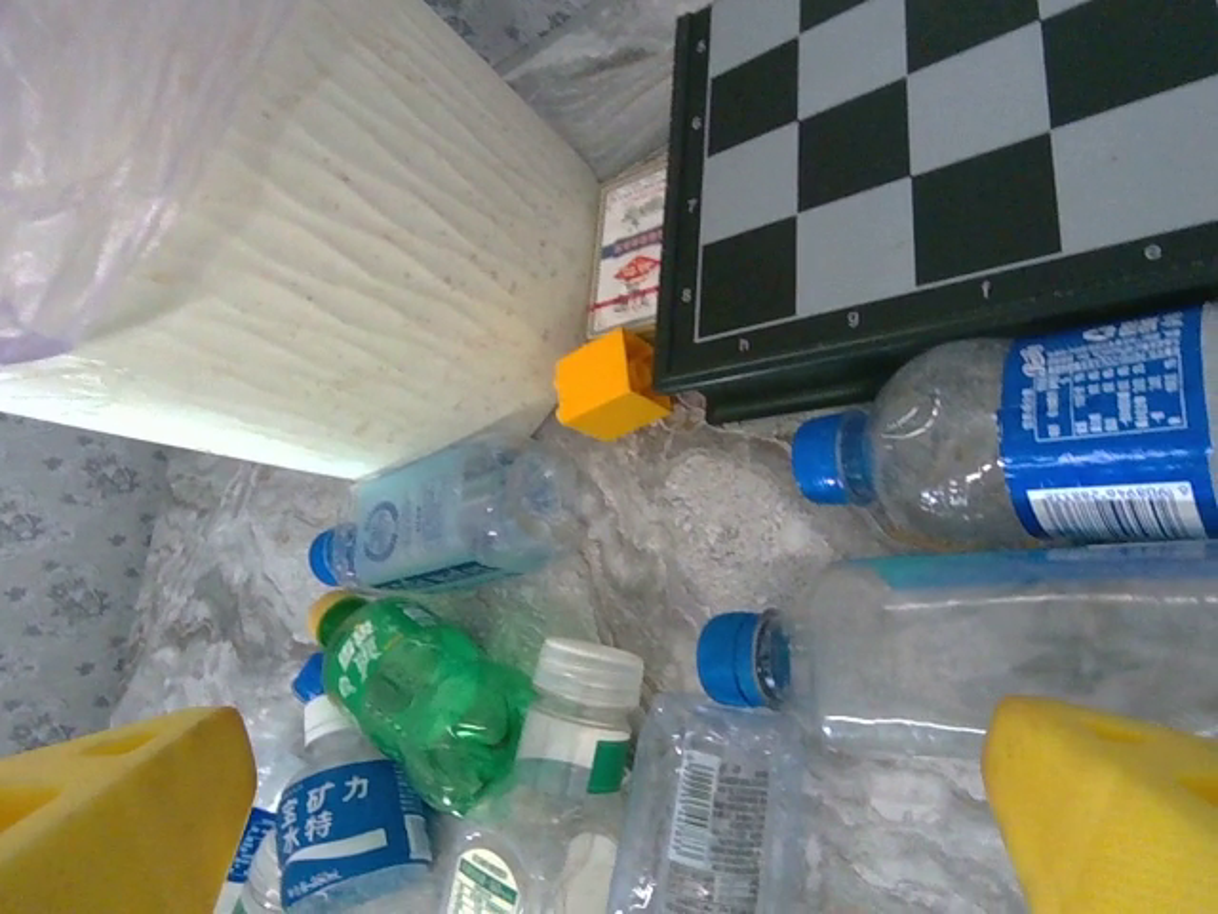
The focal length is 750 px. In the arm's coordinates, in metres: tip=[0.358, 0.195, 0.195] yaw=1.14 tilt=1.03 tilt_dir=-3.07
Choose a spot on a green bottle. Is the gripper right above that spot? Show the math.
Green bottle: at (442, 709)
Where the gripper would land: (940, 751)
Offset right in the picture ≈ -0.185 m
Offset up in the picture ≈ 0.023 m
Picture right, in the arm's axes = (cos(yaw), sin(yaw)) = (cos(1.14), sin(1.14)) = (0.418, 0.909)
Picture up, in the arm's axes = (-sin(yaw), cos(yaw)) = (-0.909, 0.418)
Move = offset right × picture right + offset up × picture up = -0.185 × (0.418, 0.909) + 0.023 × (-0.909, 0.418) = (-0.098, -0.159) m
New position = tip + move = (0.358, 0.195) + (-0.098, -0.159) = (0.260, 0.036) m
Distance to move = √((-0.098)² + (-0.159)²) = 0.187 m
Lined up (within 0.02 m)? 0.187 ≥ 0.02, so no
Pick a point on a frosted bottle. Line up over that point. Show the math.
Frosted bottle: at (895, 655)
Where the gripper would land: (940, 751)
Offset right in the picture ≈ -0.005 m
Offset up in the picture ≈ 0.024 m
Picture right, in the arm's axes = (cos(yaw), sin(yaw)) = (cos(1.14), sin(1.14)) = (0.418, 0.909)
Picture up, in the arm's axes = (-sin(yaw), cos(yaw)) = (-0.909, 0.418)
Move = offset right × picture right + offset up × picture up = -0.005 × (0.418, 0.909) + 0.024 × (-0.909, 0.418) = (-0.024, 0.005) m
New position = tip + move = (0.358, 0.195) + (-0.024, 0.005) = (0.334, 0.200) m
Distance to move = √((-0.024)² + 0.005²) = 0.025 m
Lined up already (within 0.02 m)? 0.025 ≥ 0.02, so no
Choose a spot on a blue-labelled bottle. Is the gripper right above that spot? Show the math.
Blue-labelled bottle: at (1072, 437)
Where the gripper would land: (940, 751)
Offset right in the picture ≈ 0.046 m
Offset up in the picture ≈ 0.067 m
Picture right, in the arm's axes = (cos(yaw), sin(yaw)) = (cos(1.14), sin(1.14)) = (0.418, 0.909)
Picture up, in the arm's axes = (-sin(yaw), cos(yaw)) = (-0.909, 0.418)
Move = offset right × picture right + offset up × picture up = 0.046 × (0.418, 0.909) + 0.067 × (-0.909, 0.418) = (-0.042, 0.070) m
New position = tip + move = (0.358, 0.195) + (-0.042, 0.070) = (0.316, 0.265) m
Distance to move = √((-0.042)² + 0.070²) = 0.082 m
Lined up (within 0.02 m)? 0.082 ≥ 0.02, so no
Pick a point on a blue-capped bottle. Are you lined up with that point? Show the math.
Blue-capped bottle: at (353, 842)
Where the gripper would land: (940, 751)
Offset right in the picture ≈ -0.243 m
Offset up in the picture ≈ -0.026 m
Picture right, in the arm's axes = (cos(yaw), sin(yaw)) = (cos(1.14), sin(1.14)) = (0.418, 0.909)
Picture up, in the arm's axes = (-sin(yaw), cos(yaw)) = (-0.909, 0.418)
Move = offset right × picture right + offset up × picture up = -0.243 × (0.418, 0.909) + (-0.026) × (-0.909, 0.418) = (-0.078, -0.232) m
New position = tip + move = (0.358, 0.195) + (-0.078, -0.232) = (0.280, -0.037) m
Distance to move = √((-0.078)² + (-0.232)²) = 0.245 m
Lined up (within 0.02 m)? 0.245 ≥ 0.02, so no
